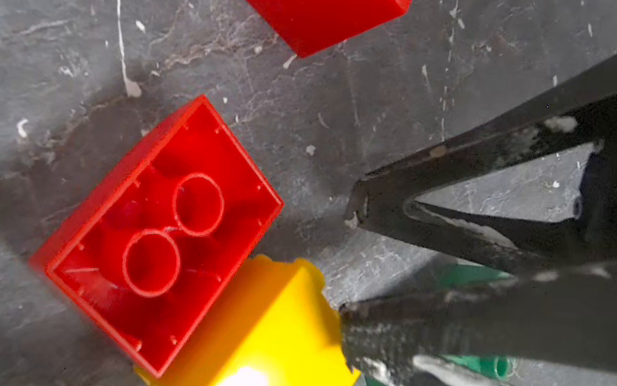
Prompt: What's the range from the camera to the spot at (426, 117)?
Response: 195 mm.

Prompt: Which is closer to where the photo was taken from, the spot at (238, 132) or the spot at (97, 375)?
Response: The spot at (97, 375).

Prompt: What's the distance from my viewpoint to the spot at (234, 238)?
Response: 108 mm.

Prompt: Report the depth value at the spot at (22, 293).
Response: 93 mm.

